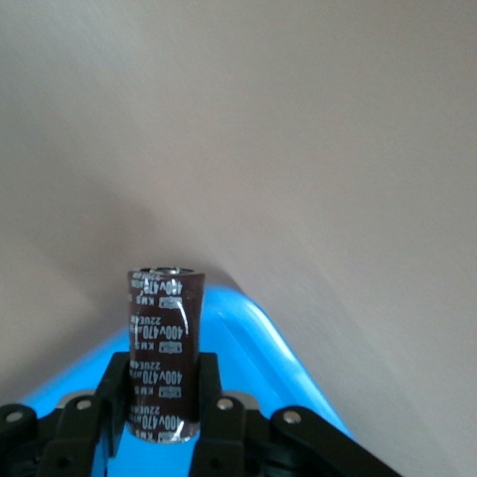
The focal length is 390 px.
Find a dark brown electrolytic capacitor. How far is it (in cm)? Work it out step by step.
Location: (166, 295)
Endpoints: (130, 355), (198, 355)
Apparent span = 198 − 130 = 68 px
Real span ≈ 2.4 cm
Distance = focal length × real span ÷ apparent span = 390 × 2.4 ÷ 68 = 13.8 cm
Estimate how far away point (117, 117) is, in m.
0.219
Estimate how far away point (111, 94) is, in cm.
21.8
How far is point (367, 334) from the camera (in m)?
0.238
